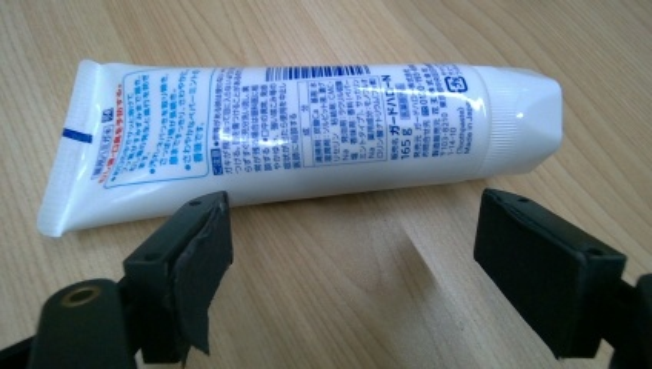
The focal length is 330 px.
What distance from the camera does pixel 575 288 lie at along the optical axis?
0.205 ft

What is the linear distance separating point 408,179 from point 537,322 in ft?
0.172

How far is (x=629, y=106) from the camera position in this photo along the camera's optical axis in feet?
0.536

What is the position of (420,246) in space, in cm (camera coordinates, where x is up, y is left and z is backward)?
(-2.2, -3.4, -11.9)

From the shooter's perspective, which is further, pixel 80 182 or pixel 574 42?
pixel 574 42

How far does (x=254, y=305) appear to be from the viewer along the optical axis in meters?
0.104

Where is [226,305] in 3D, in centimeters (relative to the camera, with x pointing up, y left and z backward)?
(-3.7, 3.0, -10.2)

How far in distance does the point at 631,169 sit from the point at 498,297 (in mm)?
95

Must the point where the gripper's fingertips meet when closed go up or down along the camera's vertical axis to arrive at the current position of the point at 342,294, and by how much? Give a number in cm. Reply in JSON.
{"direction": "down", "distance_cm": 2.7}

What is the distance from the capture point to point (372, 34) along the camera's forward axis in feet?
0.501

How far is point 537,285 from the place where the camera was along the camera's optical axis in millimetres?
73

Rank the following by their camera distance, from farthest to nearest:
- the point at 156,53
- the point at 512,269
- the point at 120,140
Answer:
the point at 156,53
the point at 120,140
the point at 512,269

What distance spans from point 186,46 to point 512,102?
122 mm

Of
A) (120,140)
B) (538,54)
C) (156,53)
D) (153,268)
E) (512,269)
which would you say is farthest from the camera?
(538,54)

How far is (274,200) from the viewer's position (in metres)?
0.110

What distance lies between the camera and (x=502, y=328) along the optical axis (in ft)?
0.374

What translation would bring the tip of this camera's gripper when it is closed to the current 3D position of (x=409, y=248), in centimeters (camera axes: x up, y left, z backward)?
(-1.4, -2.1, -0.6)

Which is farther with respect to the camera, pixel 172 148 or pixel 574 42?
pixel 574 42

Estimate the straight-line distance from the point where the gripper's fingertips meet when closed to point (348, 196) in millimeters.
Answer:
11

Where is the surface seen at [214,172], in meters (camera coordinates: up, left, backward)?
(0.004, 0.032, -0.097)

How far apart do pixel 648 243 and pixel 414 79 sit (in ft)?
0.407

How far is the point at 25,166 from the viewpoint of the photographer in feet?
0.350

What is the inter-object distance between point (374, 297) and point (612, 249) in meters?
0.066

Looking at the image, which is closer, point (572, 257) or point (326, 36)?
point (572, 257)

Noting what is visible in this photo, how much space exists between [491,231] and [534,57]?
12.4 centimetres

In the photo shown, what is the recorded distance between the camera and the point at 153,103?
10.3cm

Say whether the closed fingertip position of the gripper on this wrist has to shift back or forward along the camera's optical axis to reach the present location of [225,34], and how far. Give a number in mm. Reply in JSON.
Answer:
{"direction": "forward", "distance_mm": 26}
